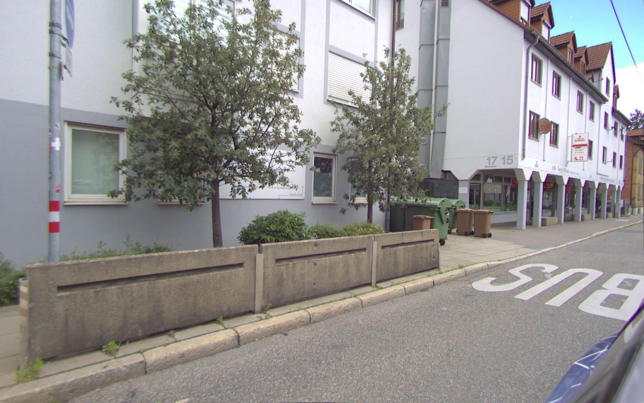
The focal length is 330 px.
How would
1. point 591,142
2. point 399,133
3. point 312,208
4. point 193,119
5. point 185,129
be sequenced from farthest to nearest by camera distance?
point 591,142 > point 399,133 > point 312,208 > point 185,129 > point 193,119

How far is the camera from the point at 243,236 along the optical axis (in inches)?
248

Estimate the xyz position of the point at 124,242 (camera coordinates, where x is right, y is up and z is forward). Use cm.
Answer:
(-329, -74, 568)

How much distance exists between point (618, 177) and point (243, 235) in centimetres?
3820

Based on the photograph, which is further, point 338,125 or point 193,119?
point 338,125

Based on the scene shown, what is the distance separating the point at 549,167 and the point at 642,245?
757cm

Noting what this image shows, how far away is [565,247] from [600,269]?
13.9ft

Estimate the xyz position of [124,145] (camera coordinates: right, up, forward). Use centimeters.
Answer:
(-366, 95, 631)

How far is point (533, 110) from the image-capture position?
55.8ft

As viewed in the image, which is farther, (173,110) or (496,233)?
(496,233)

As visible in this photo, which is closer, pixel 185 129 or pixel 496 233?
pixel 185 129

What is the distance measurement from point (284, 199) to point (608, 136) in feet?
103

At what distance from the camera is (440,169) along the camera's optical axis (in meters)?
18.8

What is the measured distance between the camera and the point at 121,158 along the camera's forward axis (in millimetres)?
6299

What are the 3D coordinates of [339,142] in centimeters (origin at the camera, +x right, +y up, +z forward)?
(54, 130, 816)

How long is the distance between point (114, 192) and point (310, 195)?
16.2 ft

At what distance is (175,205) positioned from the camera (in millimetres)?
6456

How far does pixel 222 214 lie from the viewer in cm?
757

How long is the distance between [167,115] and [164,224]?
2.52 meters

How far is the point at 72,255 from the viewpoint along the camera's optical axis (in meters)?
4.74

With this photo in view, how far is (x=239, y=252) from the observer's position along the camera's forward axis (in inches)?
299

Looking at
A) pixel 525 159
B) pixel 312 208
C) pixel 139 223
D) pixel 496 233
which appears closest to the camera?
pixel 139 223

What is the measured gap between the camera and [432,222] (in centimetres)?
996
